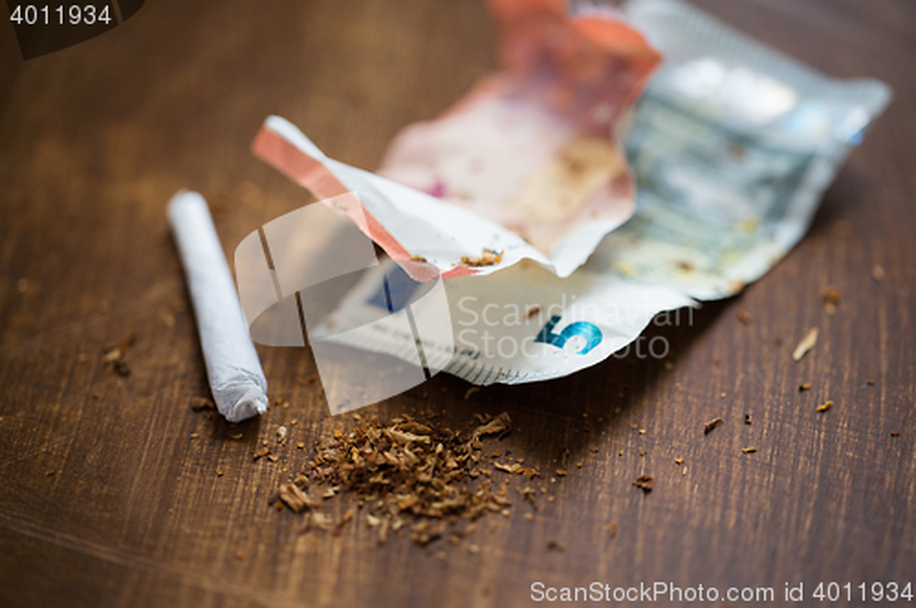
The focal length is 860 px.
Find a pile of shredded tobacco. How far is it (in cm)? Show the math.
Location: (405, 478)
Edge pixels: (281, 486), (537, 471)
Apparent size = sqrt((537 - 281)**2 + (486 - 471)**2) = 256 px
True size ~ 4.9 cm
Distance = focal length * true size / apparent size = 860 * 4.9 / 256 = 16.5 cm
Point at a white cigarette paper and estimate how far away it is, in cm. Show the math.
Location: (217, 312)
Edge pixels: (182, 191), (246, 418)
Apparent size = sqrt((246 - 182)**2 + (418 - 191)**2) = 236 px
True size ~ 4.9 cm
Distance = focal length * true size / apparent size = 860 * 4.9 / 236 = 17.9 cm
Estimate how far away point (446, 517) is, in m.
0.160
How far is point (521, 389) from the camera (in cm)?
17.6
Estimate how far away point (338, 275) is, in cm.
19.3
